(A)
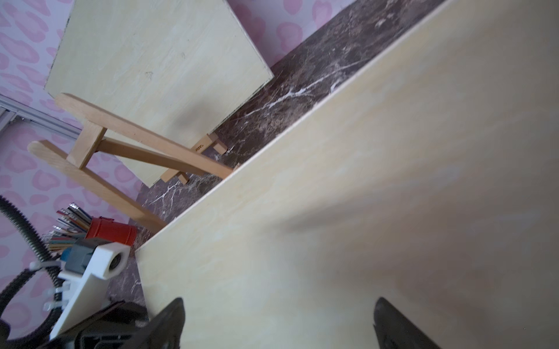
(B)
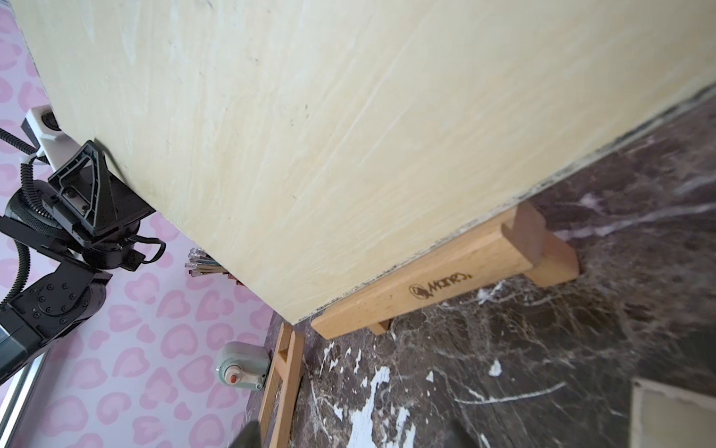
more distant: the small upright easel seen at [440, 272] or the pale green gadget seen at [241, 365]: The pale green gadget.
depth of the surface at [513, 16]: 0.090 metres.
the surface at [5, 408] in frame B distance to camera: 0.532 metres.
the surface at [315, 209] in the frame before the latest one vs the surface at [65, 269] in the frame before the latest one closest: The surface at [315, 209] in the frame before the latest one.
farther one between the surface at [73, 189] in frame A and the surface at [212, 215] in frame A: The surface at [73, 189] in frame A.
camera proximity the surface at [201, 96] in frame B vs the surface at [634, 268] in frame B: The surface at [634, 268] in frame B.
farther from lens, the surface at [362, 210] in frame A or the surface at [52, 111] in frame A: The surface at [52, 111] in frame A.
